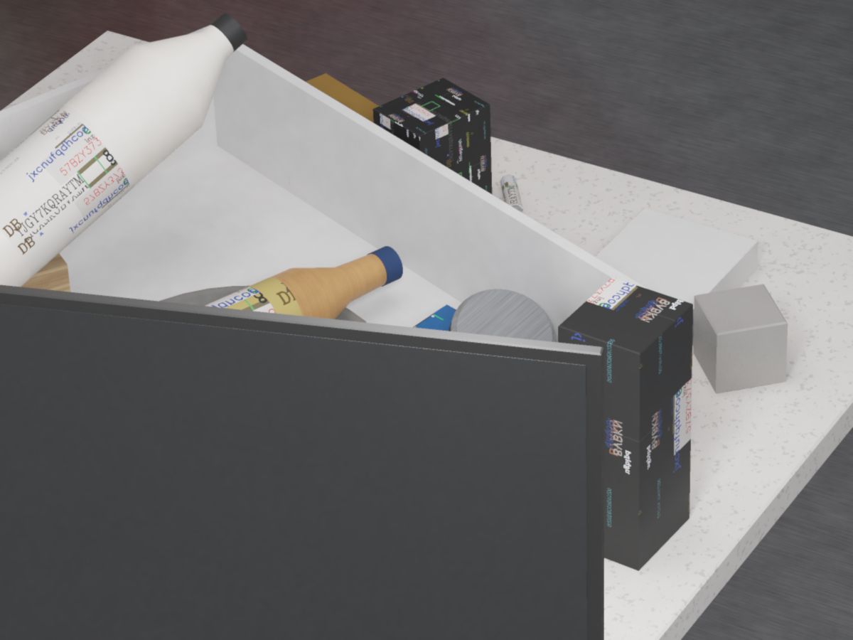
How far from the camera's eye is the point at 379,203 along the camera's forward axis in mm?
2802

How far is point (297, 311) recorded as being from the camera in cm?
266.0

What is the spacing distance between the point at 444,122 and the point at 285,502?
81.8cm

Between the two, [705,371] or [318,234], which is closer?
[705,371]

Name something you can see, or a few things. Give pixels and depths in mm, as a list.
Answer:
- battery (511, 192): 2881 mm
- bottle (106, 143): 2666 mm

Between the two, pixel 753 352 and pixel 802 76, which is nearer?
pixel 753 352

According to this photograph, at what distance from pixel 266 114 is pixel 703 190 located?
1.388 meters

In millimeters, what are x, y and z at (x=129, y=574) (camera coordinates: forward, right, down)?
(2067, -187, 160)

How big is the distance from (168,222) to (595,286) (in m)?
0.462

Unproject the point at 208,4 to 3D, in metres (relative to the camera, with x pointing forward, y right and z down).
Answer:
(4.642, -0.308, -0.445)

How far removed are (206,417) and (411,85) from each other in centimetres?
248.4

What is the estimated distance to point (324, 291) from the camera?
8.786 ft

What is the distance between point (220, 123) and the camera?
296.5cm

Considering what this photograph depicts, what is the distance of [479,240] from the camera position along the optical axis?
106.36 inches

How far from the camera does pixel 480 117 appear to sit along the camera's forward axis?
2.792m

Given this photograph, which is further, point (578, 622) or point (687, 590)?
point (687, 590)

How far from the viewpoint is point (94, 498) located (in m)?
2.038

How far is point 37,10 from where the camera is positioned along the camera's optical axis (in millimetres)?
4644
